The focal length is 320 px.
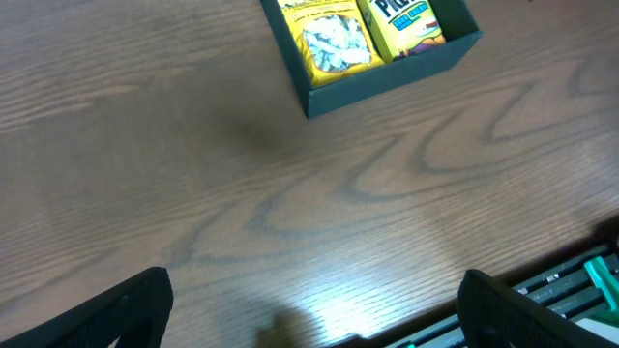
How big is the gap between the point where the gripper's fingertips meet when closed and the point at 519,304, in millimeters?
54

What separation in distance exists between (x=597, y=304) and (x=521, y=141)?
0.196 meters

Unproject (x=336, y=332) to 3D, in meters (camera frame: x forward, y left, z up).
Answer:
(0.344, -0.026, -0.173)

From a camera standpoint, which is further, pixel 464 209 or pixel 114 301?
pixel 464 209

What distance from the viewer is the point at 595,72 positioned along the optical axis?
0.412m

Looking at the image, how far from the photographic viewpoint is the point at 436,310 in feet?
1.152

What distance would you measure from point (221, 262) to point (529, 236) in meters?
0.361

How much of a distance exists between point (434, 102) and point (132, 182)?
38.2 cm

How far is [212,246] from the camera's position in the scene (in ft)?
1.175

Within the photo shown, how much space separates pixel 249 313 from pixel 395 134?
0.884 feet

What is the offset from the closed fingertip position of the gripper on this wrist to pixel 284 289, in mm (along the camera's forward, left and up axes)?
(256, 30, -94)

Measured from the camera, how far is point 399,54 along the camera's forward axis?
368 mm

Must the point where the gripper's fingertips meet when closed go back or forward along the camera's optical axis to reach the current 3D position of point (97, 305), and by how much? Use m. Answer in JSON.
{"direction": "back", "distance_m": 0.028}

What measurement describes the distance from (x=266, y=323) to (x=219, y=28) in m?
0.369

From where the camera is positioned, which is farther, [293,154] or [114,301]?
[293,154]

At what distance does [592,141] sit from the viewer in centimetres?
39.3

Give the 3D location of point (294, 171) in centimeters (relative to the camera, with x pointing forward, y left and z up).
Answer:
(37.7, 2.1, 0.4)

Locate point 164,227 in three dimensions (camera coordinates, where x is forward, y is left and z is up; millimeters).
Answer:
(361, 170, -61)

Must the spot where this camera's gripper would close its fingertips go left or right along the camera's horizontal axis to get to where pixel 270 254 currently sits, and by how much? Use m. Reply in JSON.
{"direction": "left", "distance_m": 0.047}

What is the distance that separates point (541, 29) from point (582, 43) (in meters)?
0.057

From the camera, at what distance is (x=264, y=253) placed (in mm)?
358

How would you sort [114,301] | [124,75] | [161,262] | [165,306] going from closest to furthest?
[114,301] → [165,306] → [161,262] → [124,75]

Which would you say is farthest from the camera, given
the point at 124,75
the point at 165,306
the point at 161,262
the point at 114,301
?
the point at 124,75

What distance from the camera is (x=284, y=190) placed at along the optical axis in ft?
1.220

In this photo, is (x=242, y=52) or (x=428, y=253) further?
(x=242, y=52)

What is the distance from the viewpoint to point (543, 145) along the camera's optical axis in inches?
15.38

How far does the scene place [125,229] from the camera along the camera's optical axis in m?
0.359
